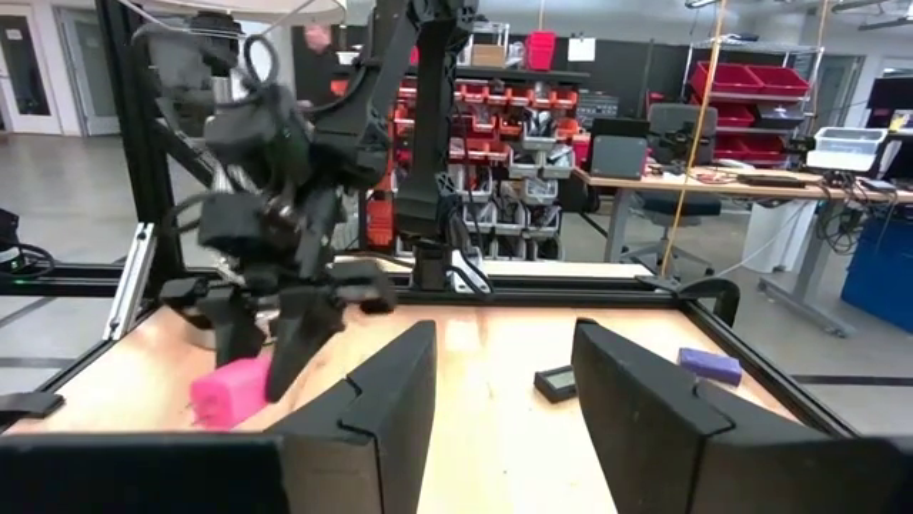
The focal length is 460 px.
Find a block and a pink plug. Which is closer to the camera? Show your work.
Block: at (715, 366), depth ≈ 49.1 cm
Pink plug: at (230, 390), depth ≈ 28.2 cm
Depths: 28.2 < 49.1
Closer to the camera: pink plug
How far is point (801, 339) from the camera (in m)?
2.29
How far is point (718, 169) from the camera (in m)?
2.41
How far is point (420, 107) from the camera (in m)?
0.56
